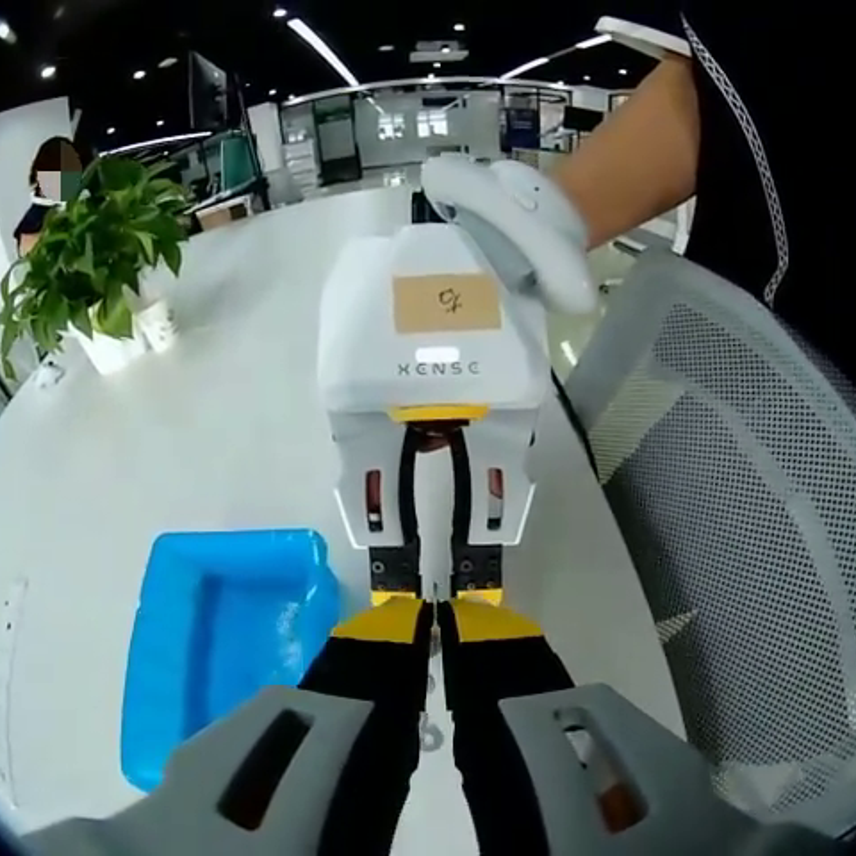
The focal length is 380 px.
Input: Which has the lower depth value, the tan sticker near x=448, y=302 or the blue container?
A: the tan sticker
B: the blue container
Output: A
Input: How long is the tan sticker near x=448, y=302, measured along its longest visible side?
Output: 0.025 m
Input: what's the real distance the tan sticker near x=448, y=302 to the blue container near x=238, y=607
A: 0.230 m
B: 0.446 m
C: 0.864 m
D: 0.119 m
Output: A
